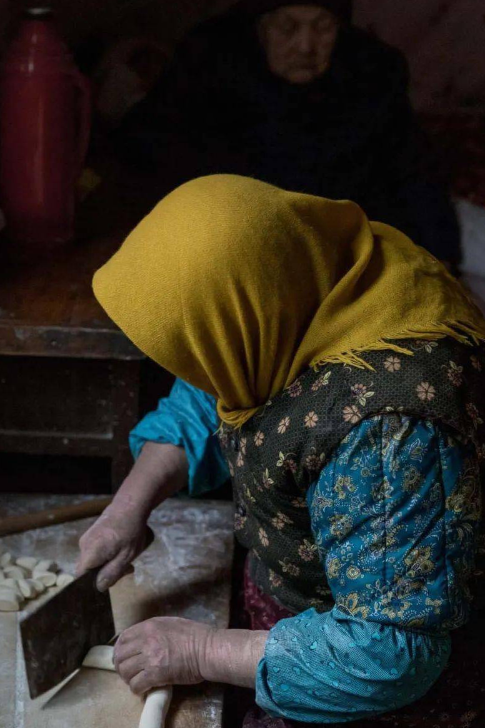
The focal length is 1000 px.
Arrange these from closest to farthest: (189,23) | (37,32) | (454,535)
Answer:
1. (454,535)
2. (37,32)
3. (189,23)

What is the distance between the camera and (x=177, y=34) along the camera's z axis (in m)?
3.80

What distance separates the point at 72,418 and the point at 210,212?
0.88 m

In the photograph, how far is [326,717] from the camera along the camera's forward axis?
1.36 m

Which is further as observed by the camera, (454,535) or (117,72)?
(117,72)

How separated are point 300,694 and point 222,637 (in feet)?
0.47

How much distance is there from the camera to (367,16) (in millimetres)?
3744

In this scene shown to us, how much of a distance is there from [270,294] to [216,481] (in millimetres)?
646

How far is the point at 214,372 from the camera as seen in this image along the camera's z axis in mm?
1366

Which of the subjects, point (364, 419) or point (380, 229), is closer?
point (364, 419)

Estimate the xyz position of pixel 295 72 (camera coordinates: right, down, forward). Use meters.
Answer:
(0.15, -0.85, 2.97)

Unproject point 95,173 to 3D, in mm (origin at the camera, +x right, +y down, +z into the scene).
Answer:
(-438, -565, 2979)

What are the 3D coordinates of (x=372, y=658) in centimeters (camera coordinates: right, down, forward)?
(16, 37, 124)

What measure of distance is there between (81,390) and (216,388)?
0.69 meters

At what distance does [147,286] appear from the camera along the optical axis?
130 cm

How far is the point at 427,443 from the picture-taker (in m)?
1.23

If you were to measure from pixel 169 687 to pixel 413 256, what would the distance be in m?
0.71

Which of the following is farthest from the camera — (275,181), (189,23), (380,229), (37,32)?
(189,23)

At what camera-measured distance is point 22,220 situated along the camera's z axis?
94.4 inches

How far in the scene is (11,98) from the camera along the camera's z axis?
91.4 inches

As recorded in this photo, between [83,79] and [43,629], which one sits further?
[83,79]

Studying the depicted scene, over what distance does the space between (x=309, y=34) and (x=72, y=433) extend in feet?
4.87

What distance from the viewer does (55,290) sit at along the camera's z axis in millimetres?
2144
